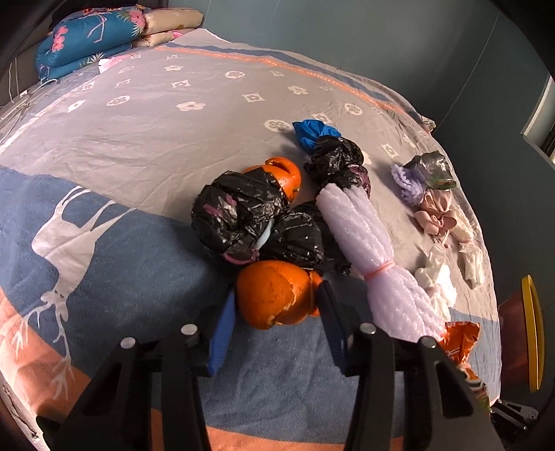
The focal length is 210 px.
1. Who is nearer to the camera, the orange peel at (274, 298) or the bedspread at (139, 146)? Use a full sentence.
Comparing the orange peel at (274, 298) and the bedspread at (139, 146), the smaller distance from the camera belongs to the orange peel.
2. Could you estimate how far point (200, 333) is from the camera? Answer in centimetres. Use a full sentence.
From the lens, point (200, 333) is about 7.3 cm away.
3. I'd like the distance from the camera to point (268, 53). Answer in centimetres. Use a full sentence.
Point (268, 53) has a depth from the camera of 53.7 cm.
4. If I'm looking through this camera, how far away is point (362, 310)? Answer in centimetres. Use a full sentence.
From the viewpoint of this photo, point (362, 310) is 14.9 cm away.
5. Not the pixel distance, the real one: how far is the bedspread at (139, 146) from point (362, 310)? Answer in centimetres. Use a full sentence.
The segment joining the bedspread at (139, 146) and point (362, 310) has a length of 28.4 cm.
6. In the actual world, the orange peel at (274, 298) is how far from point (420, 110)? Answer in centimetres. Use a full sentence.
The straight-line distance between the orange peel at (274, 298) and point (420, 110) is 178.0 cm.
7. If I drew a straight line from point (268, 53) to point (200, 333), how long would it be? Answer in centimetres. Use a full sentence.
The vector from point (268, 53) to point (200, 333) has a length of 81.7 cm.
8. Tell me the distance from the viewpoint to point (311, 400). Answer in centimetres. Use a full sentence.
The range from the camera to point (311, 400) is 10.1 cm.
